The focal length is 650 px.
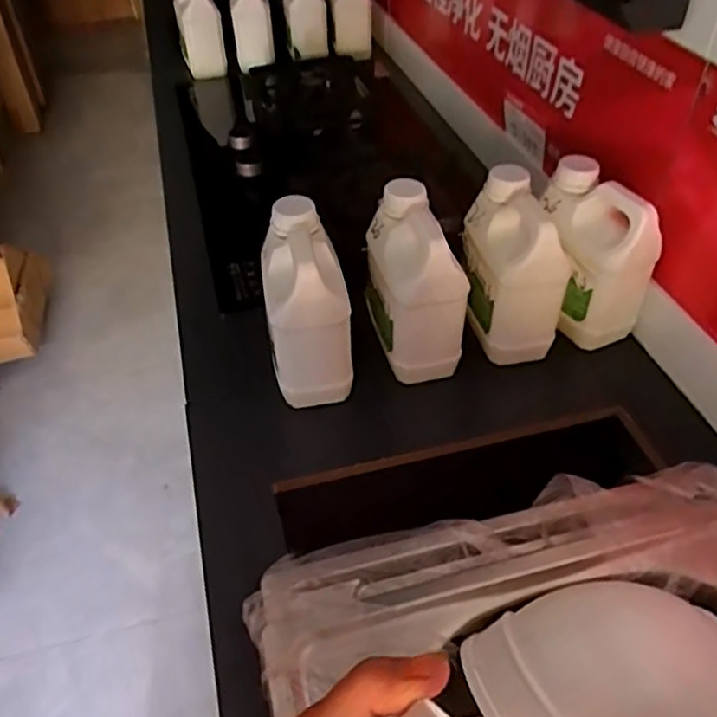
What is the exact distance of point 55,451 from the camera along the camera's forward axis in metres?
1.979

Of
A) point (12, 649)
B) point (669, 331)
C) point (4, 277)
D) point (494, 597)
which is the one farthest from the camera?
point (4, 277)

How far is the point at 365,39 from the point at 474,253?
838mm

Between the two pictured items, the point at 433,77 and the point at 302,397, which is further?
the point at 433,77

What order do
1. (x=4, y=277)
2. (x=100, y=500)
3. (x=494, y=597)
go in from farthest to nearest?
1. (x=4, y=277)
2. (x=100, y=500)
3. (x=494, y=597)

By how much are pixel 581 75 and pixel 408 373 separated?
0.400m

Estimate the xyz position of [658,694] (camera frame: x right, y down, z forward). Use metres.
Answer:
(0.206, 0.231, 0.449)

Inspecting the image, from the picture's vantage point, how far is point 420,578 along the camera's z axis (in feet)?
1.816

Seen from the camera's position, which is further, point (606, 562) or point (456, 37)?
point (456, 37)

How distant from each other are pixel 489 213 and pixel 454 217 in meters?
0.164

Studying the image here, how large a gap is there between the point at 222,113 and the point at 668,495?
47.61 inches

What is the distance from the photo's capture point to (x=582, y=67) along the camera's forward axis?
0.745 m

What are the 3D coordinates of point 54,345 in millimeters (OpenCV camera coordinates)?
(-1095, -45, 2353)

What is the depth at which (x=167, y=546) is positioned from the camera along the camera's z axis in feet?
5.308

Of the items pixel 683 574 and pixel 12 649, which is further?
pixel 12 649

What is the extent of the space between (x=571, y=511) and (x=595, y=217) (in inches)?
11.76

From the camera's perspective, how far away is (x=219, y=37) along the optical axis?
1335 mm

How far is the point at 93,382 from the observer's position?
221.1cm

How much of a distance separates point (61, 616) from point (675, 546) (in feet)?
4.700

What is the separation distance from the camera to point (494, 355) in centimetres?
72.4

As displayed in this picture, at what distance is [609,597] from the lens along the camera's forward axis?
1.564ft

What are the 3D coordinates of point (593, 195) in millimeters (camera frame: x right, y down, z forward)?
(238, -166, 663)

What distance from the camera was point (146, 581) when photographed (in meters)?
1.561
